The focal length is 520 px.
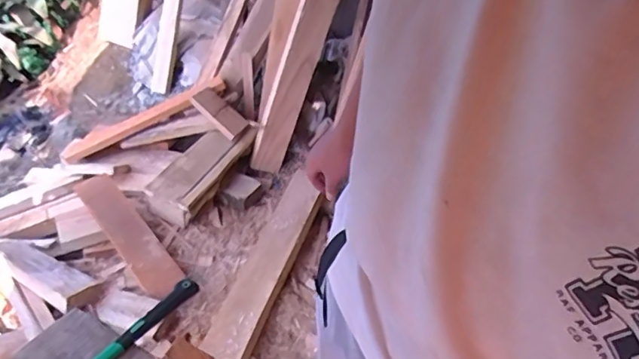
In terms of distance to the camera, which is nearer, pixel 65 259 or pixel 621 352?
pixel 621 352

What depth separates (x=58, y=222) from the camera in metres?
1.683

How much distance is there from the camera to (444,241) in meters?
0.339

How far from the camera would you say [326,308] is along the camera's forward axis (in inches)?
27.20

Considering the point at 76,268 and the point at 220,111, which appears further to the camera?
the point at 220,111

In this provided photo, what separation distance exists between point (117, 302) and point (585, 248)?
1428mm

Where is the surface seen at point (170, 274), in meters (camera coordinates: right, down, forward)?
(-0.432, 0.277, 1.519)

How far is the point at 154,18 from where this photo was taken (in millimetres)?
2307

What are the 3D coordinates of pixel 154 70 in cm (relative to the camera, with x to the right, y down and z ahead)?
(-70.6, -46.7, 224.5)

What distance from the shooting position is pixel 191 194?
1671 mm

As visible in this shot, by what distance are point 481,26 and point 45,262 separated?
1568mm

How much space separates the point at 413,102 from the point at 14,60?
2492mm

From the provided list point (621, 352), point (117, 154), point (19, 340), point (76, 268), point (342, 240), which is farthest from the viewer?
point (117, 154)

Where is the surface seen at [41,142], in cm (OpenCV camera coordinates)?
(-118.0, -15.5, 221.9)

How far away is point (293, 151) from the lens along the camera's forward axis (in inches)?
77.57

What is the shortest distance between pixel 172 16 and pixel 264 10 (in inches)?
19.08

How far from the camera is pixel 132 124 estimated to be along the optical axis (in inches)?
78.78

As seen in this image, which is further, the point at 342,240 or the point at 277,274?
the point at 277,274

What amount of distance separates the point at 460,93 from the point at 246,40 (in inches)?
72.15

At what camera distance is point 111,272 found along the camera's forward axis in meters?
1.532

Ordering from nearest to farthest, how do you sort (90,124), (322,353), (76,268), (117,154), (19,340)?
(322,353) < (19,340) < (76,268) < (117,154) < (90,124)

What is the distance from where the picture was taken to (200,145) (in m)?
1.895

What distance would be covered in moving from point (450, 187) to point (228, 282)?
132.5 centimetres
